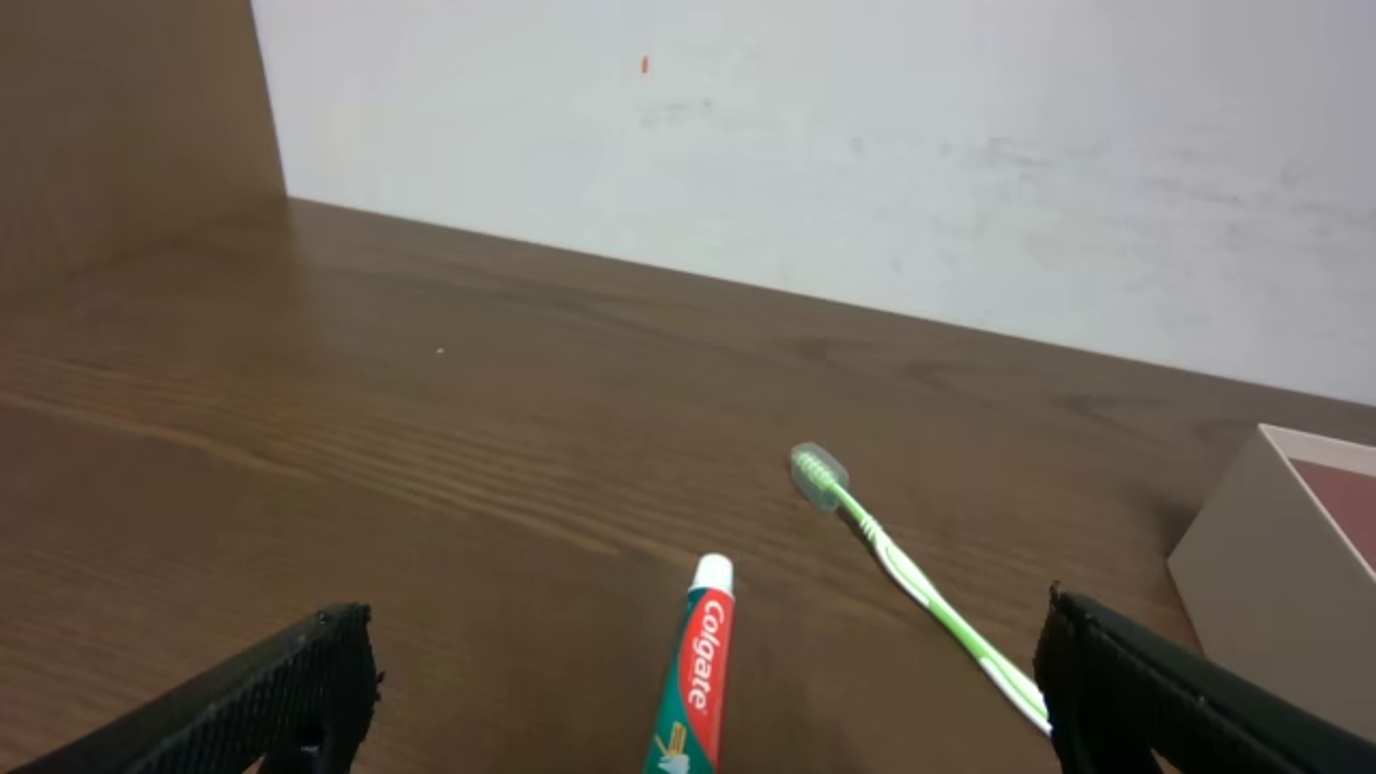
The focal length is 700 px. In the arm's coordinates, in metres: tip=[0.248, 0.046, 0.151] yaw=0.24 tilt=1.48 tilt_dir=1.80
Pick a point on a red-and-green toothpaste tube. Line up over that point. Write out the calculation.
Red-and-green toothpaste tube: pixel (684, 742)
Spot straight below the gripper: below the image
Gap right in the image ≈ 0.018 m
Gap up in the image ≈ 0.075 m
Image right, in the arm's axes = (cos(yaw), sin(yaw)) = (cos(0.24), sin(0.24)) = (0.971, 0.238)
Image up, in the arm's axes = (-sin(yaw), cos(yaw)) = (-0.238, 0.971)
Move = gap right * image right + gap up * image up = 0.018 * (0.971, 0.238) + 0.075 * (-0.238, 0.971) = (0.000, 0.077) m
Target = tip + move = (0.248, 0.046) + (0.000, 0.077) = (0.248, 0.123) m
Distance to move = sqrt(0.000^2 + 0.077^2) = 0.077 m
Lined up before the move (within 0.02 m)? 0.077 >= 0.02, so no
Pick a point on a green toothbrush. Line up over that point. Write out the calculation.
Green toothbrush: pixel (820, 474)
Spot straight below the gripper: below the image
Gap right in the image ≈ 0.087 m
Gap up in the image ≈ 0.226 m
Image right, in the arm's axes = (cos(yaw), sin(yaw)) = (cos(0.24), sin(0.24)) = (0.971, 0.238)
Image up, in the arm's axes = (-sin(yaw), cos(yaw)) = (-0.238, 0.971)
Move = gap right * image right + gap up * image up = 0.087 * (0.971, 0.238) + 0.226 * (-0.238, 0.971) = (0.031, 0.240) m
Target = tip + move = (0.248, 0.046) + (0.031, 0.240) = (0.279, 0.286) m
Distance to move = sqrt(0.031^2 + 0.240^2) = 0.242 m
Lined up before the move (within 0.02 m)? 0.242 >= 0.02, so no
